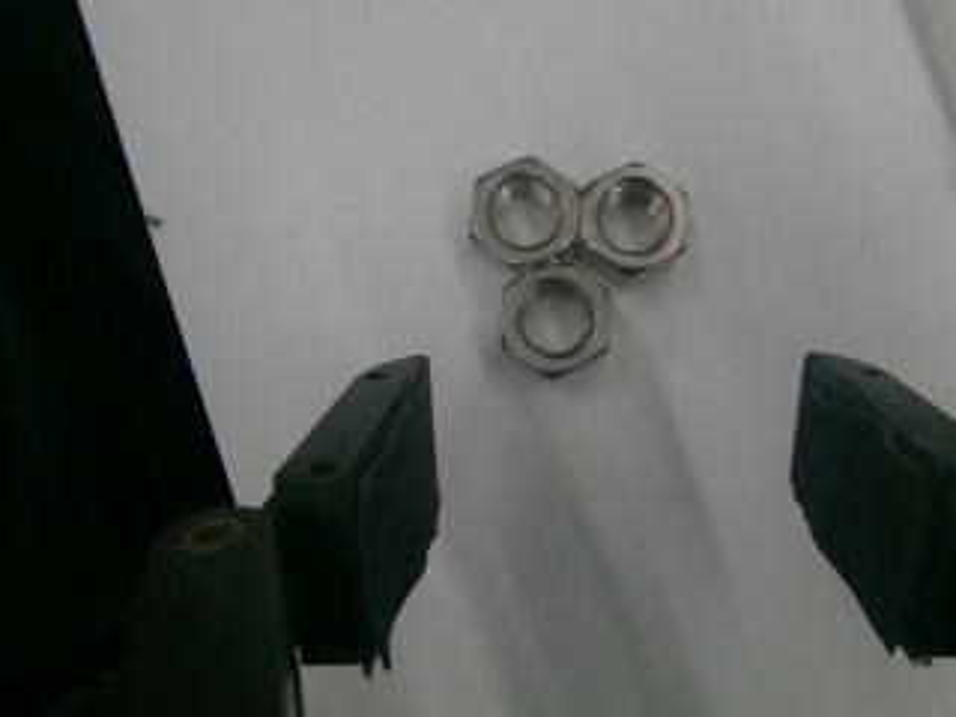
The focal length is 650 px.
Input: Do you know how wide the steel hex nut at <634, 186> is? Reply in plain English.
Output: For the steel hex nut at <634, 186>, the width is 2 centimetres.
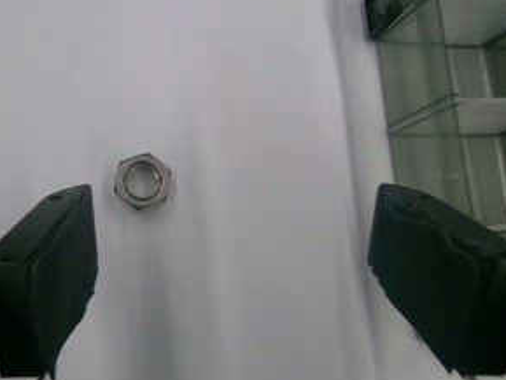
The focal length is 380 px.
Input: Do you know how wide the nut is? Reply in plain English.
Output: For the nut, the width is 2 centimetres.
